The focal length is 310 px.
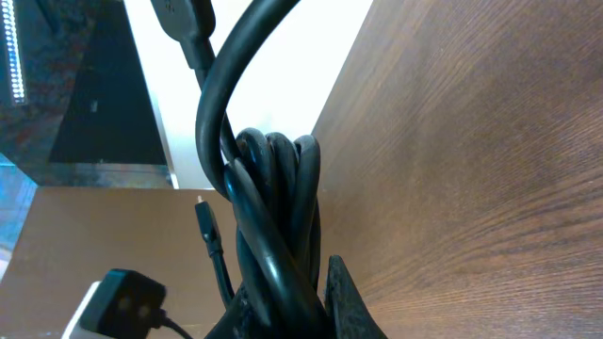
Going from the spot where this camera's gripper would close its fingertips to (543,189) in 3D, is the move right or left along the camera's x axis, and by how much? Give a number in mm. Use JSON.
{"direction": "right", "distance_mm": 171}

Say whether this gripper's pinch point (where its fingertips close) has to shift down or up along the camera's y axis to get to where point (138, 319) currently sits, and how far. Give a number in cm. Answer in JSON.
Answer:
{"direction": "down", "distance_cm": 7.6}

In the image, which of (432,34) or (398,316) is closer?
(432,34)

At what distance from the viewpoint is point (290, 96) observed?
66.2 centimetres

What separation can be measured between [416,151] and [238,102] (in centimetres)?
42.9

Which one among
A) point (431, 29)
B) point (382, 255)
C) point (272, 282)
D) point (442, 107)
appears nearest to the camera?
point (272, 282)

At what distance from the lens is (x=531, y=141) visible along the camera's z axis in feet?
0.728

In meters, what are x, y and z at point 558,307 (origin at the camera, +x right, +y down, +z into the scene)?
(0.170, 0.092, 0.199)

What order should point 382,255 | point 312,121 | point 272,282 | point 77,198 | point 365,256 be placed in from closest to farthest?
point 272,282 < point 382,255 < point 365,256 < point 312,121 < point 77,198

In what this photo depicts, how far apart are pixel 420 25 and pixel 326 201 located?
39.3 cm

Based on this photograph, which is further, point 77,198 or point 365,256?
point 77,198

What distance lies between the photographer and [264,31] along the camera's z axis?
0.074 metres

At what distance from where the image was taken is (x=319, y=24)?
513mm

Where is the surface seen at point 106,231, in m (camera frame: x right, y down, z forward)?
(-0.562, 0.184, 0.888)

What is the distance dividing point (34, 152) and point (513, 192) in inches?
44.04

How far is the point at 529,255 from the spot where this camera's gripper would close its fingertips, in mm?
210

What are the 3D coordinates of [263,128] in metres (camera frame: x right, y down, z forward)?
(-0.088, -0.098, 0.755)

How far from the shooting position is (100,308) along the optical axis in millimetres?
207

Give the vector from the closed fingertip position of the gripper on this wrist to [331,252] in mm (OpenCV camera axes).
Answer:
(64, 134, 516)

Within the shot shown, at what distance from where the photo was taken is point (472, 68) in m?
0.280

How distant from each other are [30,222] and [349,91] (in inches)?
37.49

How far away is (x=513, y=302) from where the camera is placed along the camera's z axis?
229mm

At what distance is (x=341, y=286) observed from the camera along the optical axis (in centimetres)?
7.0

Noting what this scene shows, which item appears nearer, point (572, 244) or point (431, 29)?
point (572, 244)

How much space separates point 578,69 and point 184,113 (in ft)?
2.174

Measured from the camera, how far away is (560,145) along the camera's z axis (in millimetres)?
203

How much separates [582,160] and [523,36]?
105 millimetres
